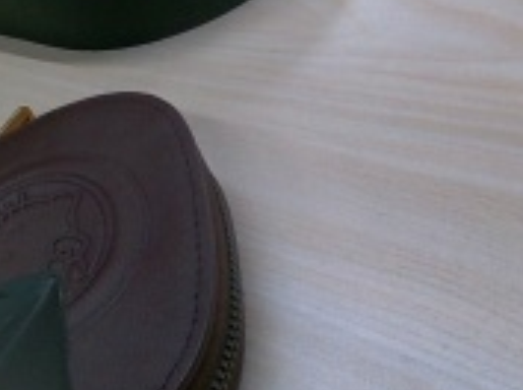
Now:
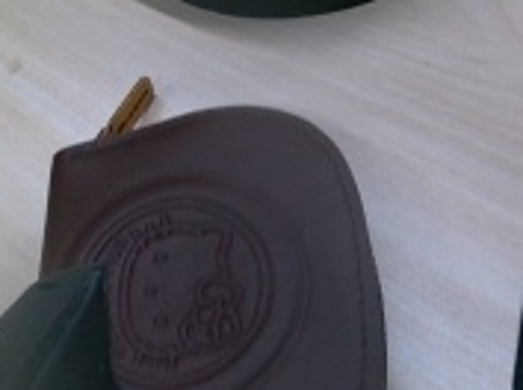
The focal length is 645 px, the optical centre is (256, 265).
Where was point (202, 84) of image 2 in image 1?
hidden
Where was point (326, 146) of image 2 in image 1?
[167, 110]
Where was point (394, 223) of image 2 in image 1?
[253, 181]
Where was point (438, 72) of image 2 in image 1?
[284, 54]
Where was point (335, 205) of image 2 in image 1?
[173, 151]
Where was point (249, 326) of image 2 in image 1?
[96, 266]
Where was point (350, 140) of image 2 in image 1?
[209, 123]
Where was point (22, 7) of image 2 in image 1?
out of view
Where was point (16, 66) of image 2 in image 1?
out of view
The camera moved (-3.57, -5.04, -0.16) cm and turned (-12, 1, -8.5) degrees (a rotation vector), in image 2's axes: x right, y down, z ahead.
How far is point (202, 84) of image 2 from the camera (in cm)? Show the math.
In image 1: hidden, so can't triangulate
Depth ≈ 20.7 cm
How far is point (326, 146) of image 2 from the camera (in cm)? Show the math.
In image 1: (167, 110)
Lens distortion: small
Corrected for the turn = (167, 110) rotated by (12, -1, 8.5) degrees = (184, -57)
Shift in y = -57 − 146 = -203 px
Pixels from centre = -57 − 265 = -322 px
Depth = (focal length × move down − pixels from centre × move ahead) ÷ shift = (645 × (-5.04) − (-322) × (-0.16)) ÷ (-203) = (-3250.8 − 51.52) ÷ (-203) = -3302.32 ÷ (-203) = 16.3 cm
